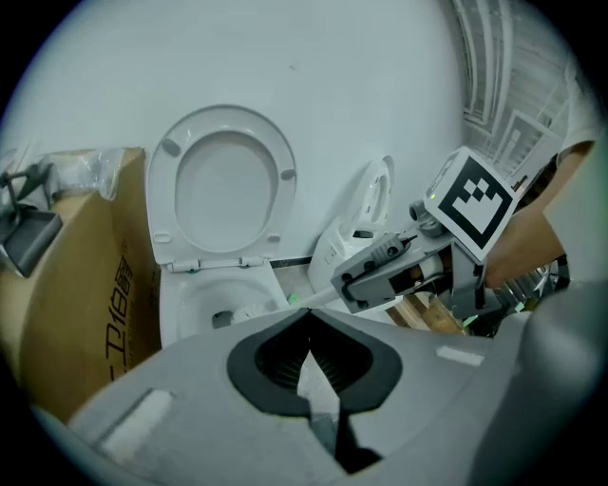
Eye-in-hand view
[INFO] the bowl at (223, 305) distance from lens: 18.1 inches.
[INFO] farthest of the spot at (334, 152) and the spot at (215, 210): The spot at (334, 152).
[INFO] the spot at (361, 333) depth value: 2.6 inches.
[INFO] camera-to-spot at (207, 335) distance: 2.5 inches.
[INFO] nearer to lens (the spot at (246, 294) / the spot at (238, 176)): The spot at (238, 176).
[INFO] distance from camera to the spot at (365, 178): 28.3 inches.
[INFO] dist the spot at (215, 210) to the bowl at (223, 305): 14.0 inches.
